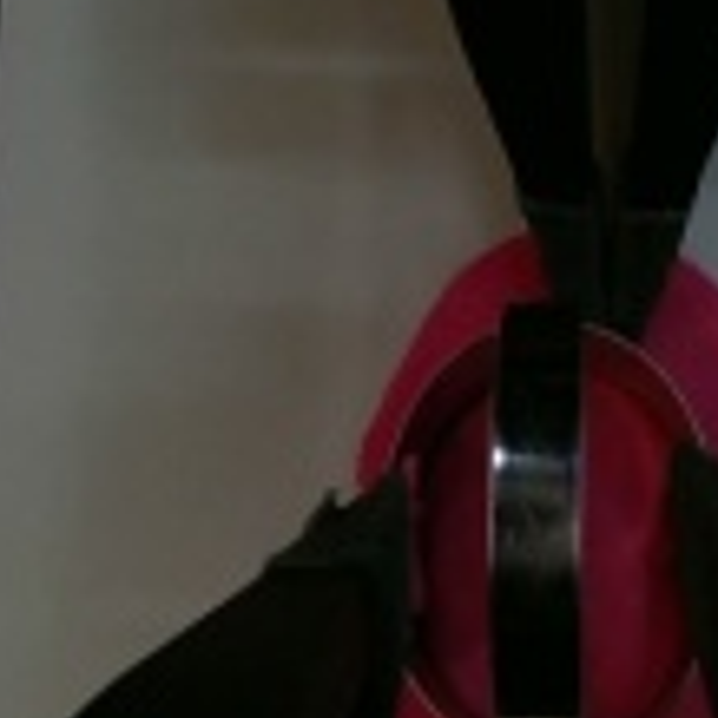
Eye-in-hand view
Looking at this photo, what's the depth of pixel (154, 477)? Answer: Around 20.4 cm.
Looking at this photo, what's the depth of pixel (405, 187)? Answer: Around 20.3 cm.
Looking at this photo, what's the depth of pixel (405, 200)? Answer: Around 20.3 cm.
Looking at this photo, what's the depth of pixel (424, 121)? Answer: Around 20.5 cm.
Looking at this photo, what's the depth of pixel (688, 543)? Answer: Around 13.1 cm.
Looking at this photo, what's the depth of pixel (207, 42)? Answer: Around 21.8 cm.
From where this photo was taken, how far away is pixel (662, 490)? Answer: Its depth is about 13.9 cm.
